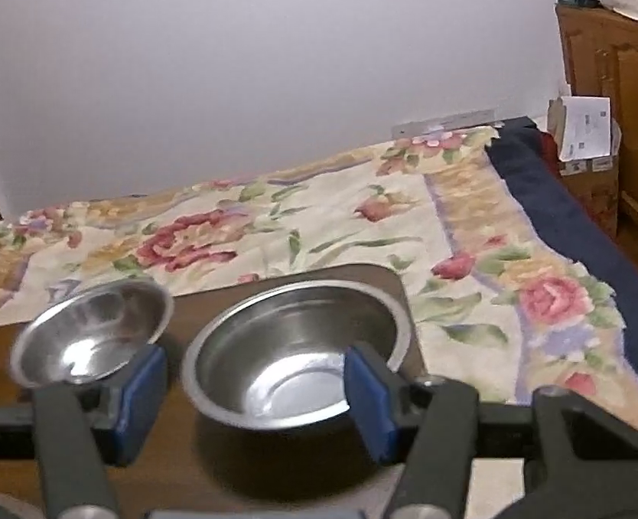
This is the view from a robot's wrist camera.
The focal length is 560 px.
Depth estimate for point [216, 55], please. [meters] Roughly is fine. 2.0 metres
Depth-wise, which is further back, point [131, 151] or point [63, 354]? point [131, 151]
please estimate depth for point [27, 185]
[meters] Roughly is fine. 2.2 metres
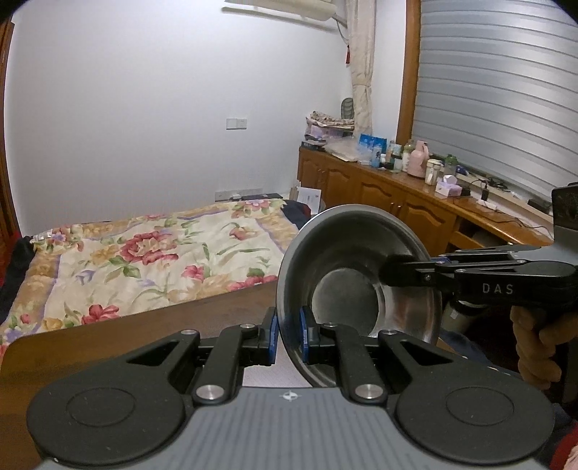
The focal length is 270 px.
Depth estimate for point [348, 93], please. [meters] Roughly is fine. 2.1 metres
Depth-wise, which is further back, point [338, 265] or point [234, 148]? point [234, 148]
please estimate depth for point [506, 132]
[meters] Roughly is fine. 1.1 metres
